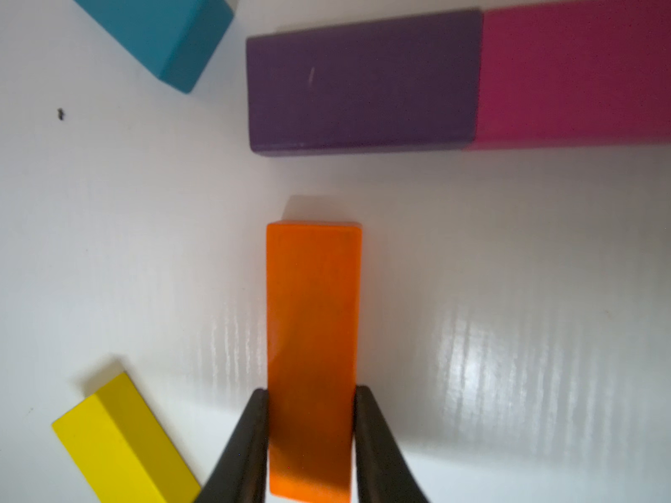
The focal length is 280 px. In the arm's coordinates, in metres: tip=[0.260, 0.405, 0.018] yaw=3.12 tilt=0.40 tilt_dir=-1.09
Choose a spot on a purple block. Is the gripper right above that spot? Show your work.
Purple block: pixel (363, 82)
Spot straight below the gripper: (305, 410)
Error right in the image ≈ 0.016 m
Error up in the image ≈ 0.094 m
Image right, in the arm's axes = (cos(yaw), sin(yaw)) = (cos(3.12), sin(3.12)) = (-1.000, 0.022)
Image up, in the arm's axes = (-sin(yaw), cos(yaw)) = (-0.022, -1.000)
Move = error right × image right + error up × image up = 0.016 × (-1.000, 0.022) + 0.094 × (-0.022, -1.000) = (-0.018, -0.094) m
Goal = tip + move = (0.260, 0.405) + (-0.018, -0.094) = (0.242, 0.311) m
Distance to move = √((-0.018)² + (-0.094)²) = 0.096 m
Lined up (within 0.02 m)? 0.096 ≥ 0.02, so no
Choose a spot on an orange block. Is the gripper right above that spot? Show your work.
Orange block: pixel (313, 348)
Spot straight below the gripper: (305, 410)
Error right in the image ≈ 0.003 m
Error up in the image ≈ 0.024 m
Image right, in the arm's axes = (cos(yaw), sin(yaw)) = (cos(3.12), sin(3.12)) = (-1.000, 0.022)
Image up, in the arm's axes = (-sin(yaw), cos(yaw)) = (-0.022, -1.000)
Move = error right × image right + error up × image up = 0.003 × (-1.000, 0.022) + 0.024 × (-0.022, -1.000) = (-0.004, -0.024) m
Goal = tip + move = (0.260, 0.405) + (-0.004, -0.024) = (0.256, 0.381) m
Distance to move = √((-0.004)² + (-0.024)²) = 0.024 m
Lined up (within 0.02 m)? 0.024 ≥ 0.02, so no
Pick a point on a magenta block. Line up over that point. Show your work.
Magenta block: pixel (593, 73)
Spot straight below the gripper: (305, 410)
Error right in the image ≈ 0.069 m
Error up in the image ≈ 0.093 m
Image right, in the arm's axes = (cos(yaw), sin(yaw)) = (cos(3.12), sin(3.12)) = (-1.000, 0.022)
Image up, in the arm's axes = (-sin(yaw), cos(yaw)) = (-0.022, -1.000)
Move = error right × image right + error up × image up = 0.069 × (-1.000, 0.022) + 0.093 × (-0.022, -1.000) = (-0.071, -0.091) m
Goal = tip + move = (0.260, 0.405) + (-0.071, -0.091) = (0.189, 0.314) m
Distance to move = √((-0.071)² + (-0.091)²) = 0.115 m
Lined up already (within 0.02 m)? 0.115 ≥ 0.02, so no
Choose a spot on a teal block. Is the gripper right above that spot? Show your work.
Teal block: pixel (162, 35)
Spot straight below the gripper: (305, 410)
Error right in the image ≈ -0.044 m
Error up in the image ≈ 0.111 m
Image right, in the arm's axes = (cos(yaw), sin(yaw)) = (cos(3.12), sin(3.12)) = (-1.000, 0.022)
Image up, in the arm's axes = (-sin(yaw), cos(yaw)) = (-0.022, -1.000)
Move = error right × image right + error up × image up = -0.044 × (-1.000, 0.022) + 0.111 × (-0.022, -1.000) = (0.042, -0.112) m
Goal = tip + move = (0.260, 0.405) + (0.042, -0.112) = (0.302, 0.293) m
Distance to move = √(0.042² + (-0.112)²) = 0.120 m
Lined up (within 0.02 m)? 0.120 ≥ 0.02, so no
